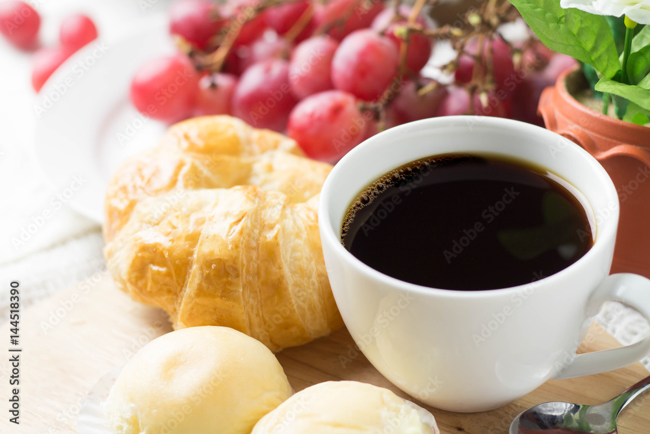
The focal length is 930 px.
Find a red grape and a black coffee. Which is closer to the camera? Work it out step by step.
Red grape: at (327, 125), depth: about 35.0 cm
Black coffee: at (468, 222), depth: about 25.8 cm
Depths: 25.8 < 35.0
Answer: black coffee
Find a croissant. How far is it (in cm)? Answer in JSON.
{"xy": [223, 233], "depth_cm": 27.1}
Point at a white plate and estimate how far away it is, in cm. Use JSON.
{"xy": [96, 116], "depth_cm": 41.8}
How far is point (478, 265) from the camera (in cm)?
24.5
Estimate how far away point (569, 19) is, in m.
0.26
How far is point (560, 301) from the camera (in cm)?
22.7
